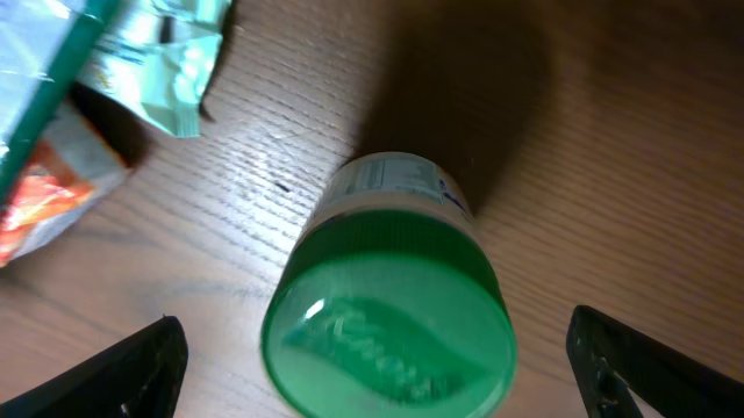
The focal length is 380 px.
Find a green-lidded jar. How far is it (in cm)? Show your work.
Position in the image: (388, 343)
Opposite edges: (278, 285), (496, 285)
Size in pixels = 496 - 278 = 218 px
True size ≈ 5.4 cm
Depth = focal length · true size / size in pixels = 380 · 5.4 / 218 = 9.4 cm
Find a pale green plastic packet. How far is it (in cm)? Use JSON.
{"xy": [151, 71], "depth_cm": 13.4}
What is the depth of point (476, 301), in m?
0.088
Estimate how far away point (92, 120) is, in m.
0.164
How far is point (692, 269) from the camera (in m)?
0.171
